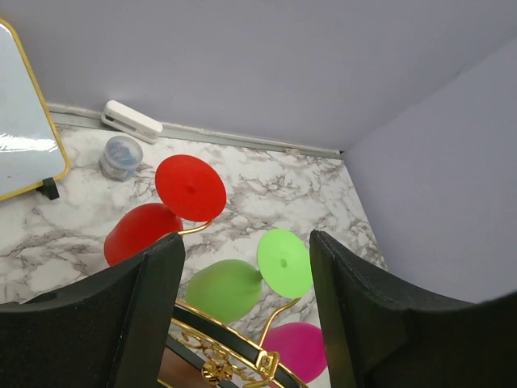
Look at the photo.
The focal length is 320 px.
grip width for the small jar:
0.06 metres
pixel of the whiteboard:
<24, 137>
